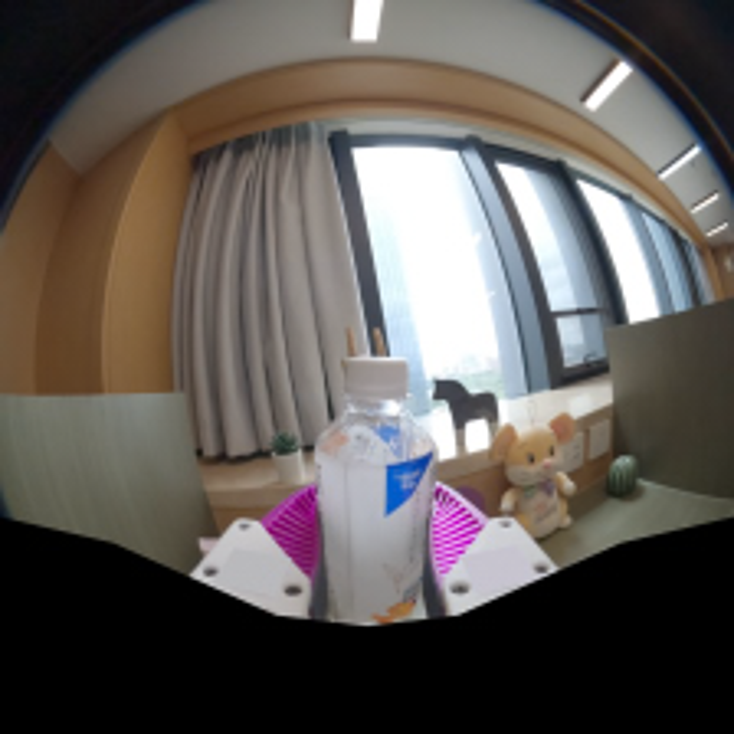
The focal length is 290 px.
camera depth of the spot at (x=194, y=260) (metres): 0.803
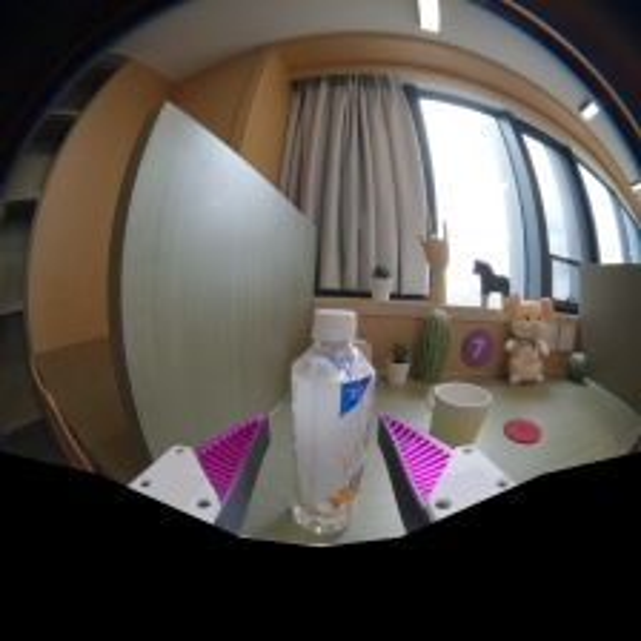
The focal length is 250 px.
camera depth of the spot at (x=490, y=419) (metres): 0.381
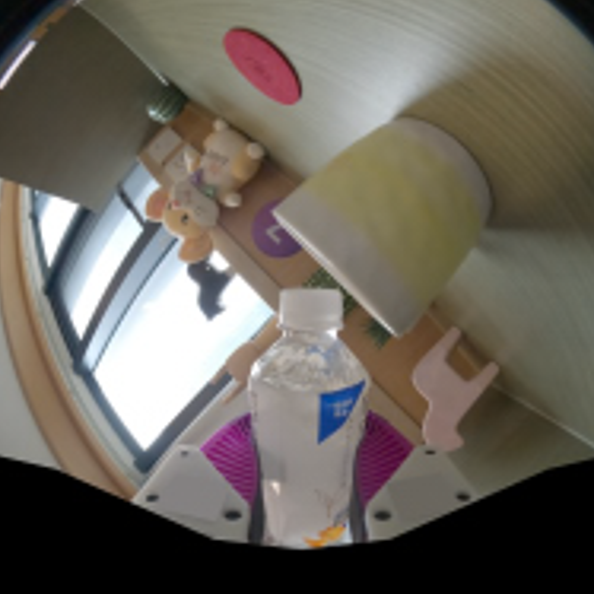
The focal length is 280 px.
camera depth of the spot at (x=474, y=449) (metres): 0.309
